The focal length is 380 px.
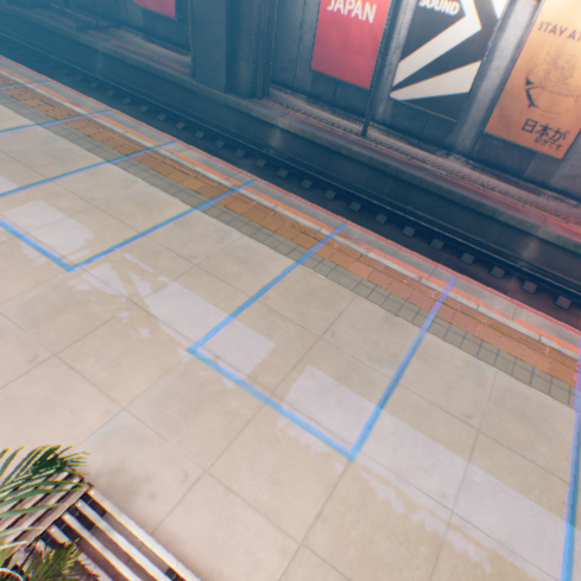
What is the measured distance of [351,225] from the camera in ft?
32.9

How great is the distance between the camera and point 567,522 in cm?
490

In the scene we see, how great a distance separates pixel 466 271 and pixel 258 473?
9.17 m

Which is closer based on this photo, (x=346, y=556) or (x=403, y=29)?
(x=346, y=556)

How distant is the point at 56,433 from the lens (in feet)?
16.5

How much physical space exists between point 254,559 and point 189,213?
24.0 ft

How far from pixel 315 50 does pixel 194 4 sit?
4.63m

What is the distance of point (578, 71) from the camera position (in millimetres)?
11024

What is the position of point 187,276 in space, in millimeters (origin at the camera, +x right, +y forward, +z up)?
(-2010, 7645, 251)

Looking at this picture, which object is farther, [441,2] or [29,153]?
[441,2]

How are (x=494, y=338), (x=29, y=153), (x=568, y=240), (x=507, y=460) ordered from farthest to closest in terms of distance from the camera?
(x=568, y=240) > (x=29, y=153) > (x=494, y=338) > (x=507, y=460)

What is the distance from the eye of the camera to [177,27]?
19.0 metres

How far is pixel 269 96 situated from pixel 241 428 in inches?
586

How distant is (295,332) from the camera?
6.91 meters

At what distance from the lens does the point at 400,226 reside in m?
12.8

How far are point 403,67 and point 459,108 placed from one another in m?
2.44

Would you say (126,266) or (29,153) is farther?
(29,153)

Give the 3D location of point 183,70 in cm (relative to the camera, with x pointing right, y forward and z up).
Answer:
(-458, 1751, 947)

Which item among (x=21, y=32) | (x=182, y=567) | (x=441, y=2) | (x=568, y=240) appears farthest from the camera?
(x=21, y=32)

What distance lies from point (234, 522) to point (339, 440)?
1.80 m

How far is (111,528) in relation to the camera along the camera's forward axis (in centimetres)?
378

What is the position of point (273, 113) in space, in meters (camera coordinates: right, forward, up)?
(-0.59, 15.33, 6.80)

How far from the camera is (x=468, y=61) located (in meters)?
12.4
